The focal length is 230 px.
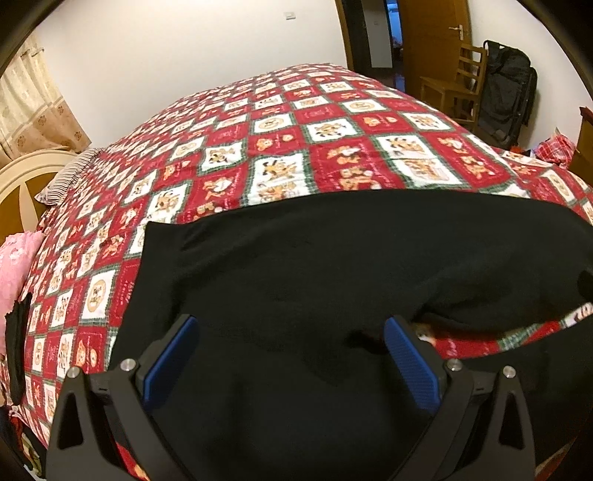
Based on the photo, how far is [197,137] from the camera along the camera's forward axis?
45.6 centimetres

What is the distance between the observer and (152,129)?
28.87 inches

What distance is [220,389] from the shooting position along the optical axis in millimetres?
142

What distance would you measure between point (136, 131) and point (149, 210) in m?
1.017

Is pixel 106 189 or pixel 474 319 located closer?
pixel 474 319

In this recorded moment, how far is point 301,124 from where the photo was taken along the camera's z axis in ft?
1.201

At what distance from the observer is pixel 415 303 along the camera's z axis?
127 mm

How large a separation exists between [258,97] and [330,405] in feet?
2.406

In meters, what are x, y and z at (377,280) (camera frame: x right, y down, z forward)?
(0.070, 0.022, 0.170)

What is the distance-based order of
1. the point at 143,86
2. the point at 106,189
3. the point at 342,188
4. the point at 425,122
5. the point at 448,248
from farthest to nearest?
the point at 143,86
the point at 106,189
the point at 425,122
the point at 342,188
the point at 448,248

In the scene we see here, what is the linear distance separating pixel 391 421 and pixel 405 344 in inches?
2.97

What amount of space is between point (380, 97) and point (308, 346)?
1.762 ft

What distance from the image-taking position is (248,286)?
0.635 feet

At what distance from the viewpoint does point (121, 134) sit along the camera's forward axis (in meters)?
1.643

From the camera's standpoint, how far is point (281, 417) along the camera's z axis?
0.407ft

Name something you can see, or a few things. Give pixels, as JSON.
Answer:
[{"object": "cream headboard", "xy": [22, 181]}]

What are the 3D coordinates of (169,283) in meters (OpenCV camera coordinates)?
(-0.121, 0.032, 0.205)

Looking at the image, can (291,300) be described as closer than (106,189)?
Yes
